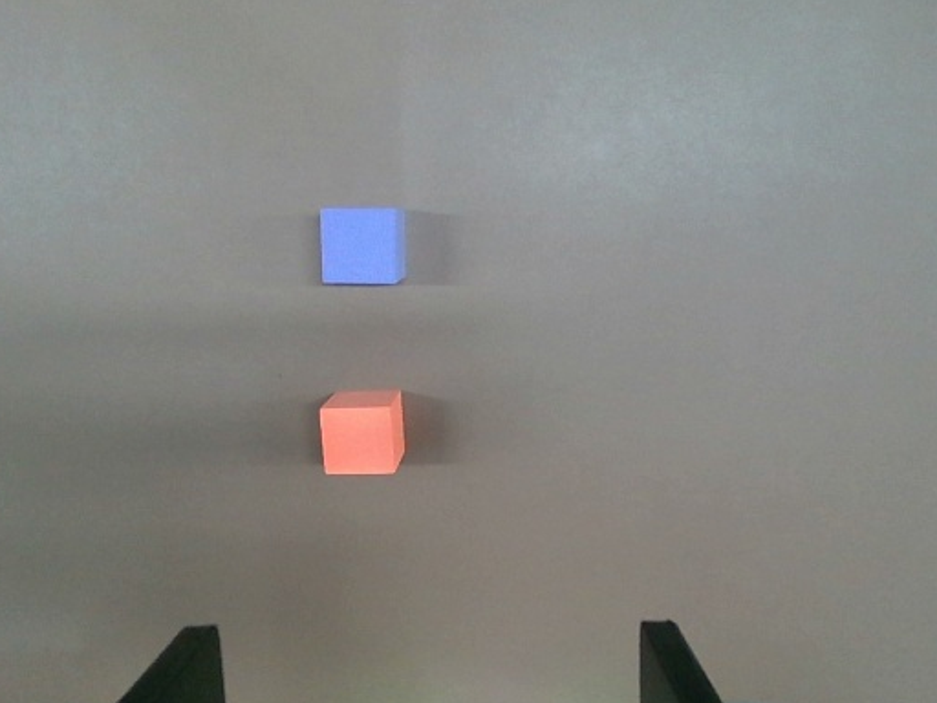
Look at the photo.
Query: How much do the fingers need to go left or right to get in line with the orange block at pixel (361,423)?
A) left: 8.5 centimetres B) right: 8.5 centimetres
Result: A)
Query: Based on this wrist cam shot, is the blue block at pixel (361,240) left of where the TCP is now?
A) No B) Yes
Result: B)
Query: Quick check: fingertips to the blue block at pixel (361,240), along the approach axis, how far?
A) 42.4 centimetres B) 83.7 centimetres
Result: A)
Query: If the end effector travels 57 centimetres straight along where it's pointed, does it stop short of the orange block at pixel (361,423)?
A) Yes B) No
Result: B)
